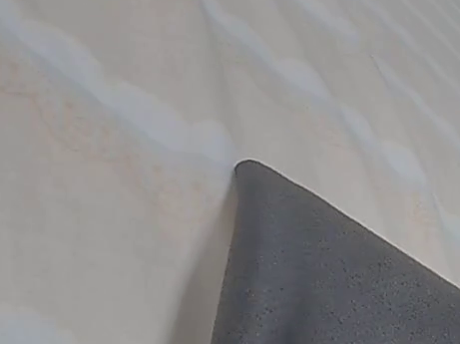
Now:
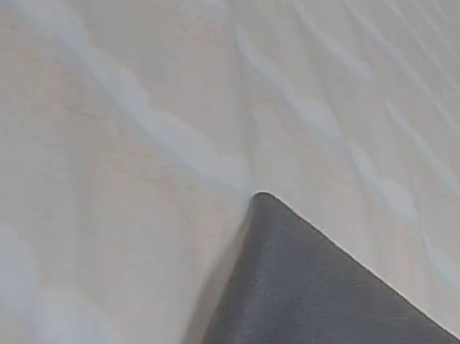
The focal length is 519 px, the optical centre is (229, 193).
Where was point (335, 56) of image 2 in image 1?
[315, 15]
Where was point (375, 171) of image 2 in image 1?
[374, 133]
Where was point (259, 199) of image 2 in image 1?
[245, 169]
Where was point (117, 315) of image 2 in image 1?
[73, 330]
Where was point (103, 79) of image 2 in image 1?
[39, 49]
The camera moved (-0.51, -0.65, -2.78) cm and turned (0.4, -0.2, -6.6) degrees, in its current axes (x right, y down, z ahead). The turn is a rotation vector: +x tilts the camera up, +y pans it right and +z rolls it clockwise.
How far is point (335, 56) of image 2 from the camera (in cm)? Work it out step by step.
Same point in image 1: (315, 15)
Lens distortion: too large to triangulate
Depth by eye ≈ 28.2 cm
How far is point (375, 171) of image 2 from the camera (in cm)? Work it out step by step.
Same point in image 1: (374, 133)
Lens distortion: small
Corrected for the turn = (374, 133) rotated by (-0.4, 0.2, 6.6) degrees = (382, 154)
Parallax in y = 154 - 171 = -17 px
Pixels from centre = 154 - 193 = -39 px
Depth = (focal length · move down - pixels from centre · move ahead) / parallax = (519 · (-0.65) - (-39) · (-2.78)) / (-17) = (-337.35 - 108.42) / (-17) = -445.77 / (-17) = 26.2 cm
